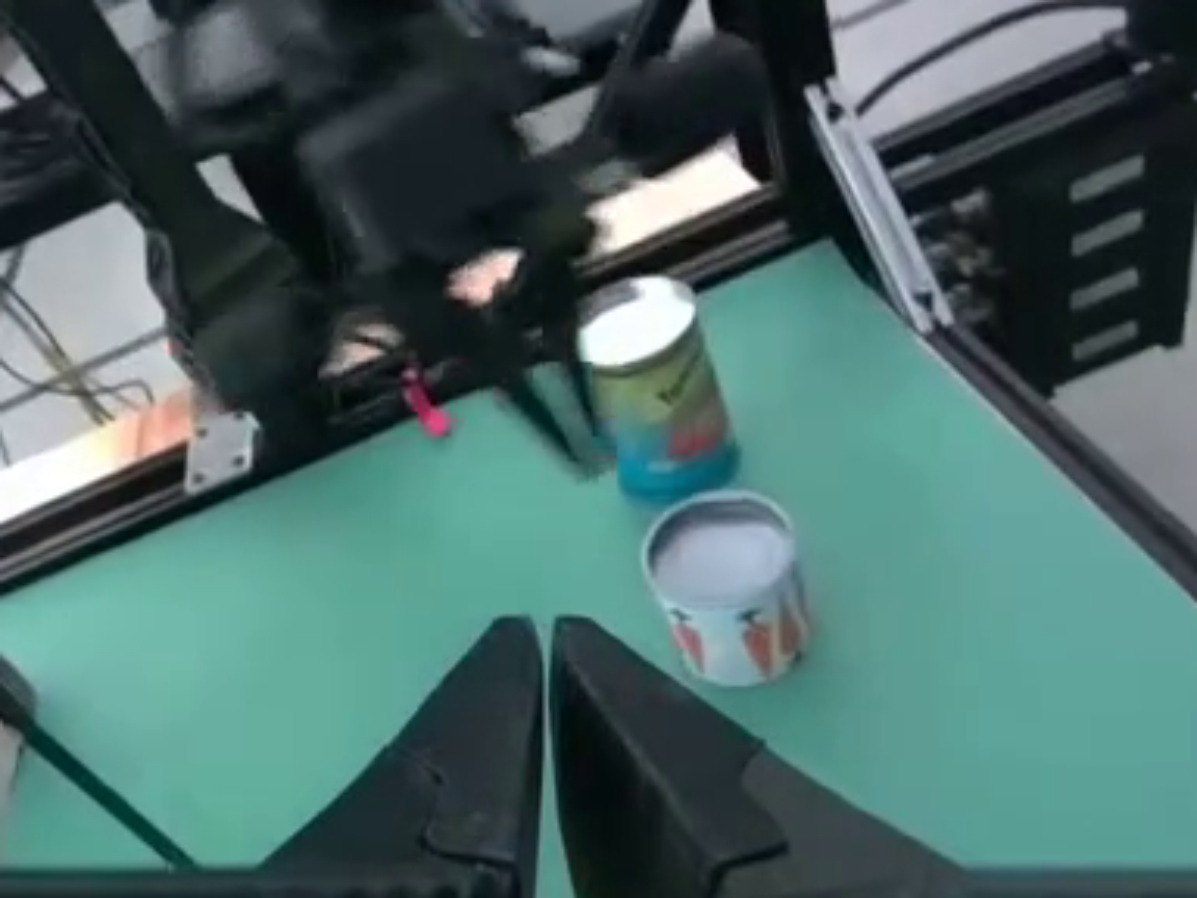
<question>Is the breadth of the can located at 724,553 smaller than 1.3 in? (yes/no)</question>
<answer>no</answer>
<question>Estimate the physical length of the can located at 724,553 from the picture. Tell me briefly.</question>
<answer>3.2 in end to end.</answer>
<question>Range to the can located at 724,553? Answer in a sentence.</question>
<answer>Its depth is about 16.7 in.</answer>
